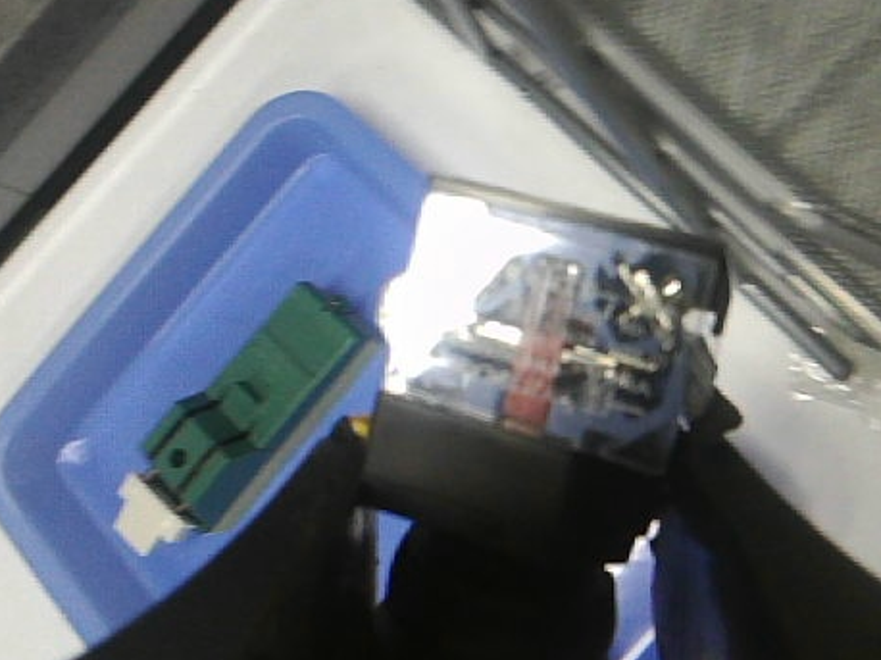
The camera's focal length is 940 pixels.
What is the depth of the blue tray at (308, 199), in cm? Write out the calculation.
True span ≈ 26.3 cm
Edge pixels: (35, 571), (389, 150)
Apparent span = √((389 - 35)² + (571 - 150)²) = 550 px
Depth = focal length × true span / apparent span = 940 × 26.3 / 550 = 44.9 cm
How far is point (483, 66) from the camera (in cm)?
46.7
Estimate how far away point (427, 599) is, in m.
0.106
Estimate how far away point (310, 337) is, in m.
0.430
